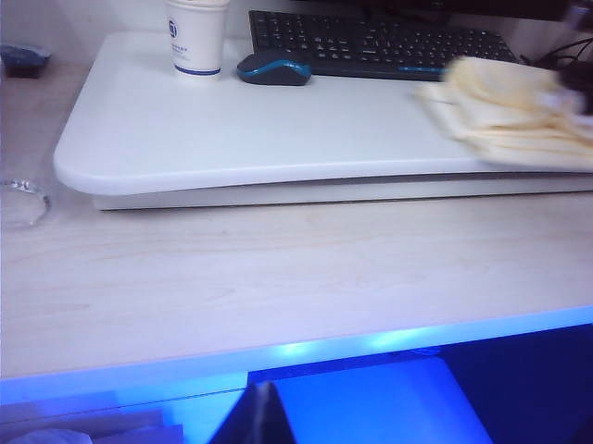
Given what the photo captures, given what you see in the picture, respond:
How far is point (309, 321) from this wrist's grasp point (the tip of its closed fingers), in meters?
0.211

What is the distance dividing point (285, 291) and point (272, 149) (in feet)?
0.448

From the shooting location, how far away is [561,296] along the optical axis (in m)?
0.368

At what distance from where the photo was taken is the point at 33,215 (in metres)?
0.355

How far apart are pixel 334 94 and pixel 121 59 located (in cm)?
27.1

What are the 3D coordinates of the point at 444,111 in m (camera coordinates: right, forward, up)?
(0.172, 0.519, 0.138)

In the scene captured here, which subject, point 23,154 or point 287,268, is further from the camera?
point 23,154

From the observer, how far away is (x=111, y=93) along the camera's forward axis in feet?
1.451

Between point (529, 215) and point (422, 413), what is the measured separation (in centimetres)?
59.9

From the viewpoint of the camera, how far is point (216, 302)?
30.5 cm

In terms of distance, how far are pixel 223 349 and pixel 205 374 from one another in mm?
21

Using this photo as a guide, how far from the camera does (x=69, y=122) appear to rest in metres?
0.377

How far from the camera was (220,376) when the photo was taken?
28.3cm

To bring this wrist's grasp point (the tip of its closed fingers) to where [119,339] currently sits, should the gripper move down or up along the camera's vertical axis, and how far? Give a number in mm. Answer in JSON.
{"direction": "down", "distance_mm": 36}

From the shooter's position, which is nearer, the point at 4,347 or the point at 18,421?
the point at 4,347

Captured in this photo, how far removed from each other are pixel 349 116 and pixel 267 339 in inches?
11.36

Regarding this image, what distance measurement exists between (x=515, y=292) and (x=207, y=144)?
11.80 inches

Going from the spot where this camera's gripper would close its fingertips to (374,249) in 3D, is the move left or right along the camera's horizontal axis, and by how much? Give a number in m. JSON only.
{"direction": "right", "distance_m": 0.073}

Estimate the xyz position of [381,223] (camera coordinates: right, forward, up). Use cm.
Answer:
(7.6, 41.5, 0.0)

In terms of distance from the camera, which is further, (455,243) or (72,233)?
(455,243)

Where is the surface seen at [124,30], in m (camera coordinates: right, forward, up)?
(-0.281, 0.662, 0.303)

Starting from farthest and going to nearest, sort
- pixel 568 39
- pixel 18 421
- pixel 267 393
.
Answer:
1. pixel 568 39
2. pixel 18 421
3. pixel 267 393

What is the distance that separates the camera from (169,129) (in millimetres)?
396

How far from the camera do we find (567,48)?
855 mm

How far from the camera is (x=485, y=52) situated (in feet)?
2.232

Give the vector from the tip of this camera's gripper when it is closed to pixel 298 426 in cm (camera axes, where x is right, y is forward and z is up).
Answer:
(-0.2, 75.5, -37.3)

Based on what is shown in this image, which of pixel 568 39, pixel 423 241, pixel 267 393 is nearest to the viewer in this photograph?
pixel 267 393
